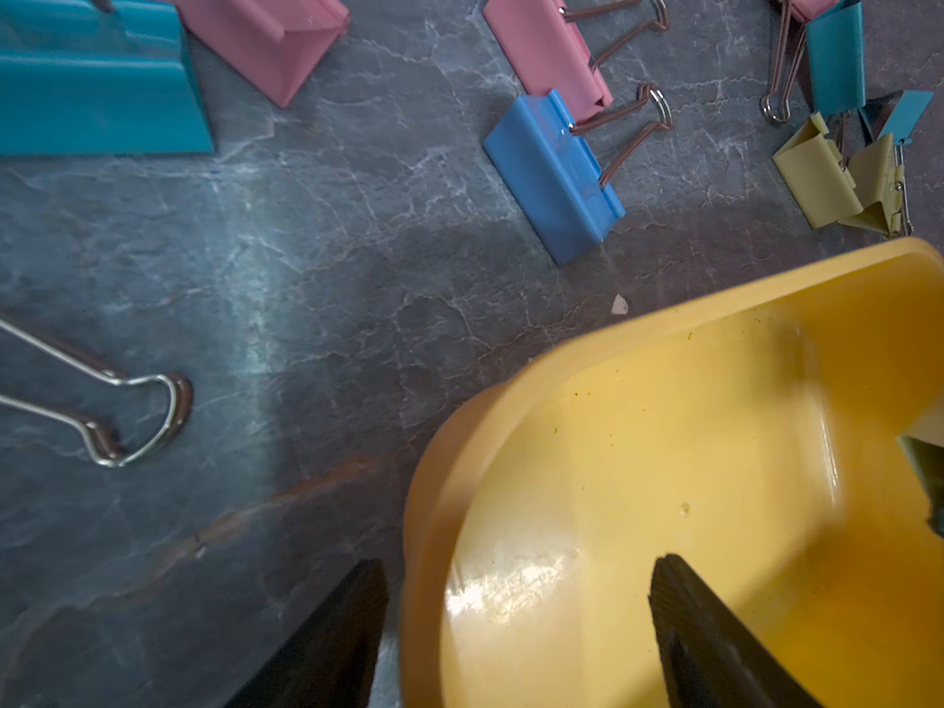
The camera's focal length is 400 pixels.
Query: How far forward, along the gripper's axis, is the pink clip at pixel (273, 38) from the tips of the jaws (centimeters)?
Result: 5.6 centimeters
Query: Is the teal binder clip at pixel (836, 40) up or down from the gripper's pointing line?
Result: up
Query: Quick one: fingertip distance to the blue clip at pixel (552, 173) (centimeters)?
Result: 11.1 centimeters
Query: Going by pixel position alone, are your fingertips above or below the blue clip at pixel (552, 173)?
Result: below
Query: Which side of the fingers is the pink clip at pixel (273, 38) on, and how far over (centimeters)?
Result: left 6.0 centimeters
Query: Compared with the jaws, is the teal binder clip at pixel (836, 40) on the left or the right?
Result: right
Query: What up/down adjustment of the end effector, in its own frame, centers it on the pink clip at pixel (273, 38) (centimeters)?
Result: up 10.8 centimeters
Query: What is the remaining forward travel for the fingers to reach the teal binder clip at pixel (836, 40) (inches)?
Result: 8.6 inches
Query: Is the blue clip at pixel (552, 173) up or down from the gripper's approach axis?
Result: up
